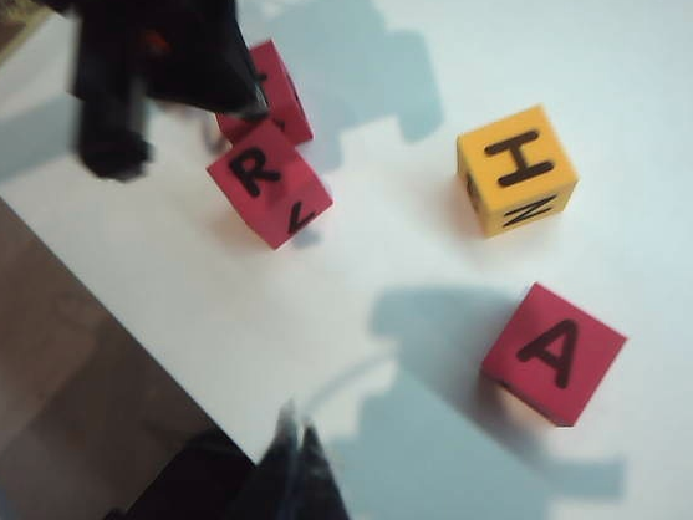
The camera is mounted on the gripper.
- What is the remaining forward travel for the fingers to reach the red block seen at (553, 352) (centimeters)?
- ~14.4 cm
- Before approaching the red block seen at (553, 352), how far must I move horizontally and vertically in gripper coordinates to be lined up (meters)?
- right: 0.105 m; down: 0.120 m
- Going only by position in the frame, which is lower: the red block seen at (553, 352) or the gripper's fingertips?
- the gripper's fingertips
